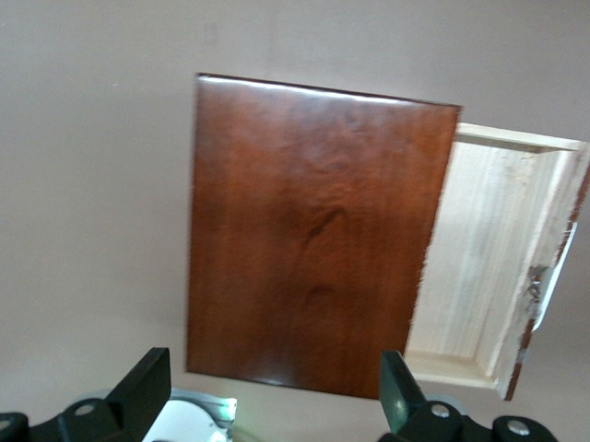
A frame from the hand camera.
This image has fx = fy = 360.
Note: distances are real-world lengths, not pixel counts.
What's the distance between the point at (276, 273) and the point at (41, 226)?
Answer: around 49.0 centimetres
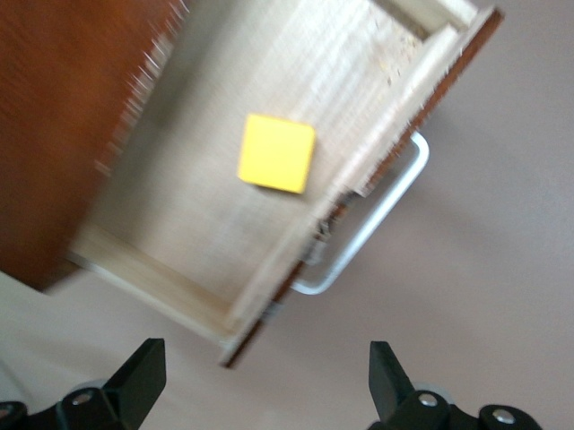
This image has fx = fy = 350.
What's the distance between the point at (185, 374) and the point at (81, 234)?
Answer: around 36.1 centimetres
